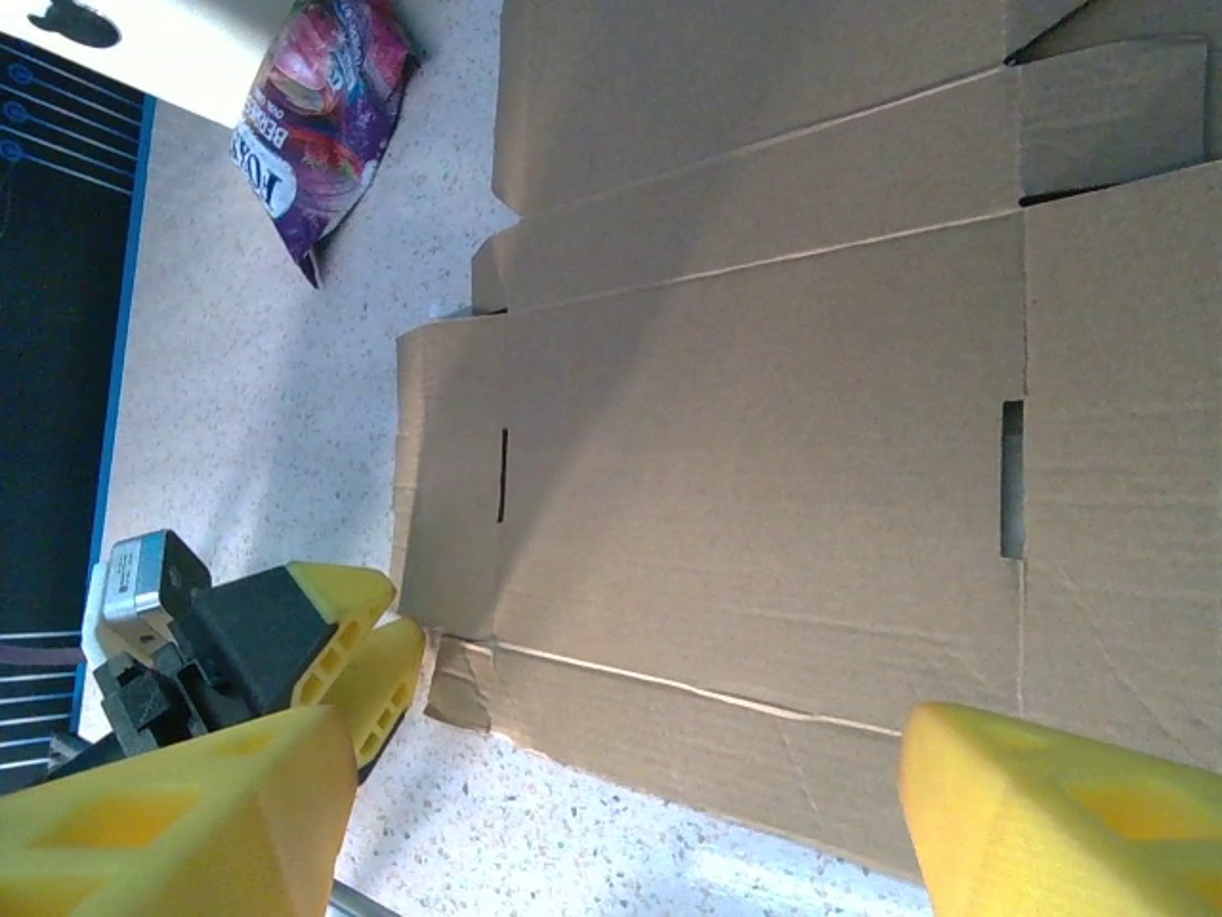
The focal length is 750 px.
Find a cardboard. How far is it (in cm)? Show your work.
Location: (701, 524)
Edges: (808, 132), (808, 839)
Size in the image = 839 - 132 = 707 px
True size: about 22.2 cm
Depth = focal length * true size / size in the image = 750 * 22.2 / 707 = 23.6 cm
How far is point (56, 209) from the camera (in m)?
0.685
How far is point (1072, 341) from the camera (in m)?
0.191
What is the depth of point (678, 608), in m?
0.257
